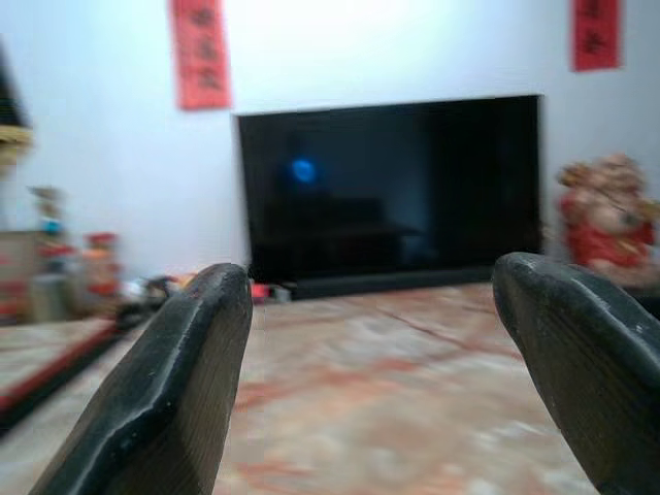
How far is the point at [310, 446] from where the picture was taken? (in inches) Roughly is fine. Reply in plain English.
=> Roughly 17 inches from the viewpoint.
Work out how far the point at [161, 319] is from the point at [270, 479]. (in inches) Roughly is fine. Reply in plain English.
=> About 14 inches apart.
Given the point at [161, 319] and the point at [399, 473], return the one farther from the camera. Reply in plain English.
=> The point at [399, 473], I'd say.
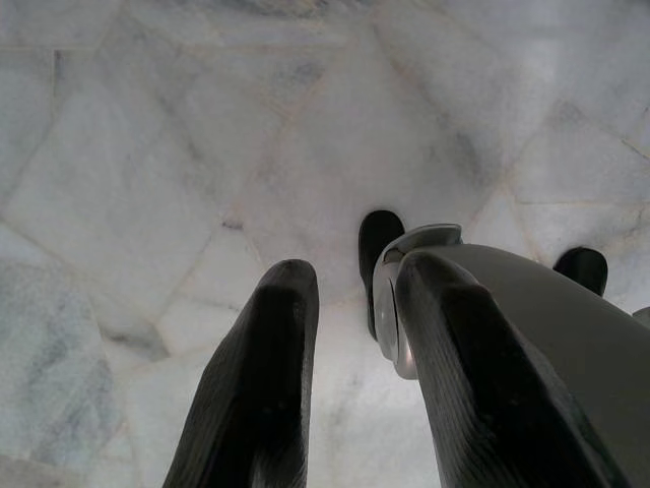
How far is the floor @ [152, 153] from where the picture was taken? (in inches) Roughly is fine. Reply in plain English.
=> Roughly 26 inches from the viewpoint.
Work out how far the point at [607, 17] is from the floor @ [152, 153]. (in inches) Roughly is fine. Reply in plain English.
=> About 28 inches apart.
